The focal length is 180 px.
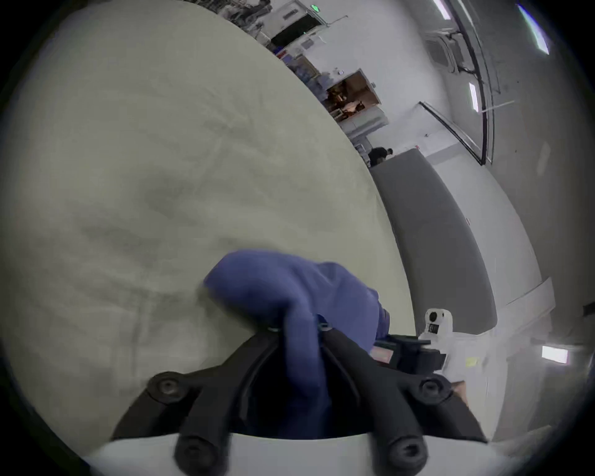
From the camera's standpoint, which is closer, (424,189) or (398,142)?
(424,189)

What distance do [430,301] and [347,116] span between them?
7.88 m

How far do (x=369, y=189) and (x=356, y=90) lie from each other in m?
7.32

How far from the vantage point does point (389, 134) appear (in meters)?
6.24

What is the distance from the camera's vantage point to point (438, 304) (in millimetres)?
712

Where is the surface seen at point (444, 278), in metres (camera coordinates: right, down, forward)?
(0.804, 0.220, 0.737)

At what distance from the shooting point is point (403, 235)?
101.6 cm

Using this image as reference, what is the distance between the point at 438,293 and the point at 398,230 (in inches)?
18.98

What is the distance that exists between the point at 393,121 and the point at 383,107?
2.579 ft

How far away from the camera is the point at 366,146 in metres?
5.61

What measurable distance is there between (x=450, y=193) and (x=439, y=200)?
10.5 centimetres

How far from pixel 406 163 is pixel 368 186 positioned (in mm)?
710

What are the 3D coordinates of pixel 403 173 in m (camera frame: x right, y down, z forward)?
(0.833, -0.515, 1.166)

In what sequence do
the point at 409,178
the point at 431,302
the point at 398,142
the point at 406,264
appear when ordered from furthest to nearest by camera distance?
1. the point at 398,142
2. the point at 409,178
3. the point at 406,264
4. the point at 431,302

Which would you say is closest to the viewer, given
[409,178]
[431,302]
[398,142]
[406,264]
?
[431,302]

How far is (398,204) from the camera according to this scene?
1.12 m

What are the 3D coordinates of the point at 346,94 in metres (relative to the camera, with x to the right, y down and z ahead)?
(1.959, -5.771, 5.384)

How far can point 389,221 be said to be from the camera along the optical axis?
1.11m

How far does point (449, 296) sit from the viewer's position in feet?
2.23

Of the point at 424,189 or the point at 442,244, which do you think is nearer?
the point at 442,244

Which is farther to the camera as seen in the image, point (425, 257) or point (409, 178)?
point (409, 178)

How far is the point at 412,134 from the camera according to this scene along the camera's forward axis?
6.01 meters

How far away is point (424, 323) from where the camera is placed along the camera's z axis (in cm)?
72.0
